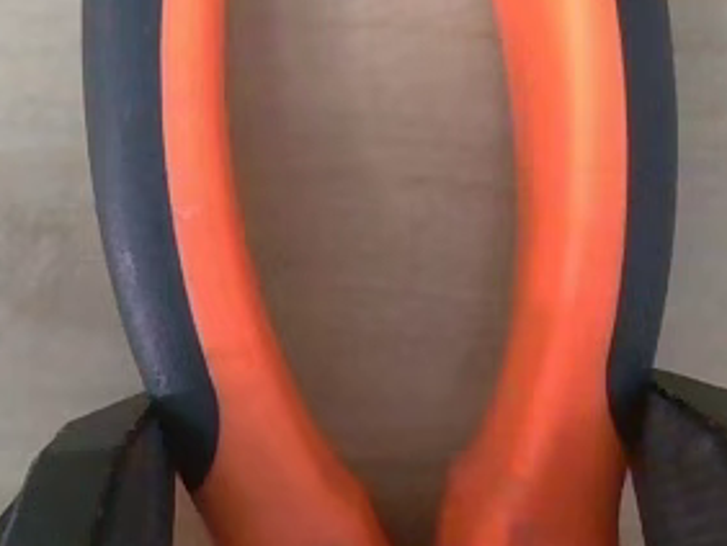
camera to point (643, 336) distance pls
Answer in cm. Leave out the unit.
9.4
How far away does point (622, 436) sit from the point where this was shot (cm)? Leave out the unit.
9.4
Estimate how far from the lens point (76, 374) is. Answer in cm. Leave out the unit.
10.5
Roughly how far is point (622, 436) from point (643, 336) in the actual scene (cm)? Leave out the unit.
1.0
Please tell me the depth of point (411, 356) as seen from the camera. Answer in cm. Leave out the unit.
10.8
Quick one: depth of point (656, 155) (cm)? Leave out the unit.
9.3
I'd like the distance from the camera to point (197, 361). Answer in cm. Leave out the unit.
8.8
